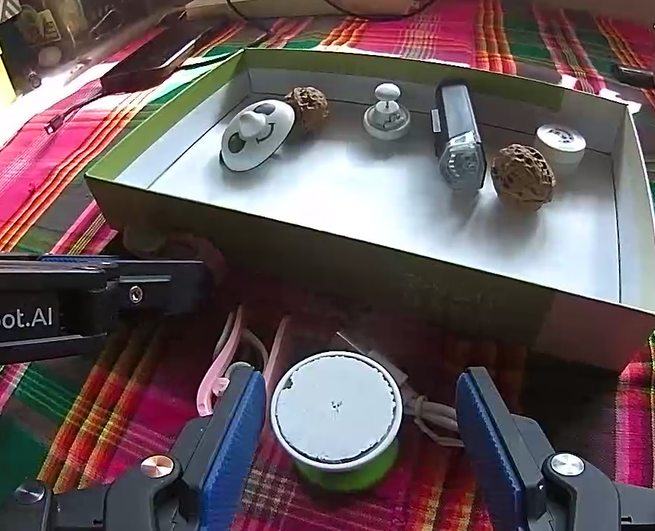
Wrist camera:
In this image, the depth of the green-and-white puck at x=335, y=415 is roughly 110 mm.
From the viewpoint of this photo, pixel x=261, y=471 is 131 mm away.
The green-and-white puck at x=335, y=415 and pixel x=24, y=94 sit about 526 mm from each other.
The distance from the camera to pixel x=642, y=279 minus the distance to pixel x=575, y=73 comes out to -158 mm.
